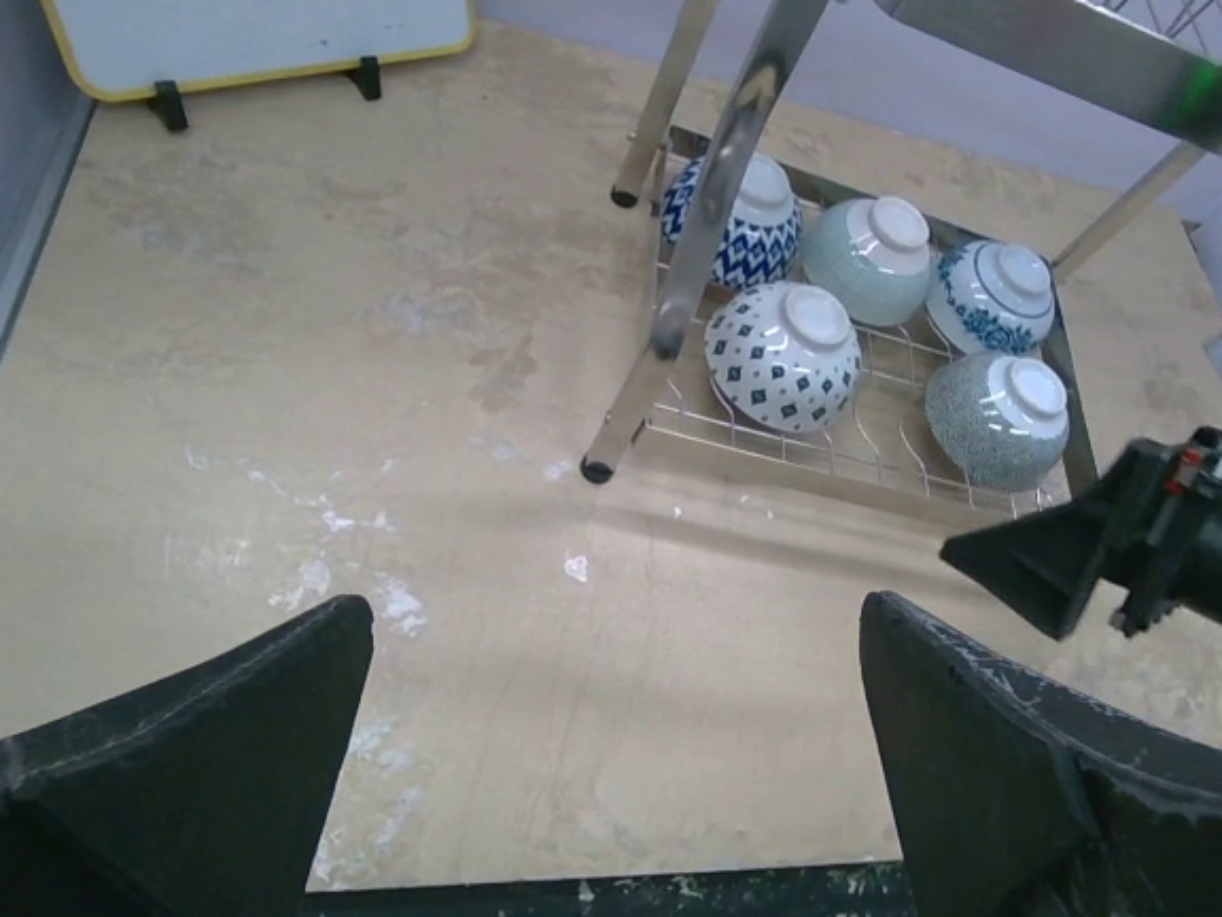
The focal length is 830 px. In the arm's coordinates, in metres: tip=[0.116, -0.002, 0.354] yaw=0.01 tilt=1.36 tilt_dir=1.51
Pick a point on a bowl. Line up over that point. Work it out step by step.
Bowl: at (783, 353)
Going straight down, the gripper lands at: (431, 826)
Error right in the image: about 0.181 m
Error up in the image: about 0.285 m
Image right, in the arm's axes = (cos(yaw), sin(yaw)) = (cos(0.01), sin(0.01)) = (1.000, 0.010)
Image up, in the arm's axes = (-sin(yaw), cos(yaw)) = (-0.010, 1.000)
Move = error right * image right + error up * image up = 0.181 * (1.000, 0.010) + 0.285 * (-0.010, 1.000) = (0.178, 0.287) m
Goal = tip + move = (0.116, -0.002) + (0.178, 0.287) = (0.294, 0.285) m
Distance to move = sqrt(0.178^2 + 0.287^2) = 0.338 m
Lined up already (within 0.02 m)? 0.338 >= 0.02, so no
